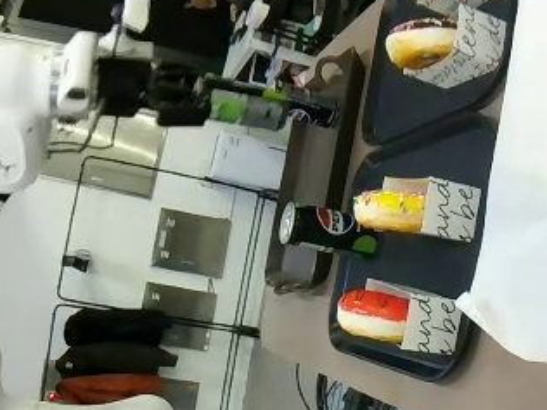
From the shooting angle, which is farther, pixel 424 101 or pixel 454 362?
pixel 424 101

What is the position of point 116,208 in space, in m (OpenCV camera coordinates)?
(-1.099, 0.007, 4.319)

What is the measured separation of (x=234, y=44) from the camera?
12.147 feet

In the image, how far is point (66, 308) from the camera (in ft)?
13.561

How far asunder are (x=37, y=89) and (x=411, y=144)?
17.35 inches

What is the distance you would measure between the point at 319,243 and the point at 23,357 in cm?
385.5

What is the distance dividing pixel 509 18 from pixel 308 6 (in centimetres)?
272.7

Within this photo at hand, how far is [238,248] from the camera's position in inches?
175.74

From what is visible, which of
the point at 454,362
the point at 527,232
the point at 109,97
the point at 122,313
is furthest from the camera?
the point at 122,313

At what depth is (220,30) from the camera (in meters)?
4.733

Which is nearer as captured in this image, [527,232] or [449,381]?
[527,232]

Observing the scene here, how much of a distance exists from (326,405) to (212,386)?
3.178 metres

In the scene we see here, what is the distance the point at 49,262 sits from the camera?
13.622ft

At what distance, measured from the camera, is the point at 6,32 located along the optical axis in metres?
4.334

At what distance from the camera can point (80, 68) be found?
65.9cm

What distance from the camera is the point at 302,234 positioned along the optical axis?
0.731m

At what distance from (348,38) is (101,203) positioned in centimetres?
352.0

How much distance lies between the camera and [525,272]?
431mm

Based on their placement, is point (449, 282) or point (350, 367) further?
point (350, 367)

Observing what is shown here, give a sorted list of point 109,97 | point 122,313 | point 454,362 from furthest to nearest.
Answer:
1. point 122,313
2. point 109,97
3. point 454,362

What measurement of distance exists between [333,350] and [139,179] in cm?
372.7

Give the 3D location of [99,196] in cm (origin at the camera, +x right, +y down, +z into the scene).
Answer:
(-122.0, -8.0, 430.0)

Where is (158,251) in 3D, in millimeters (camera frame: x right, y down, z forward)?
(-807, 314, 4335)
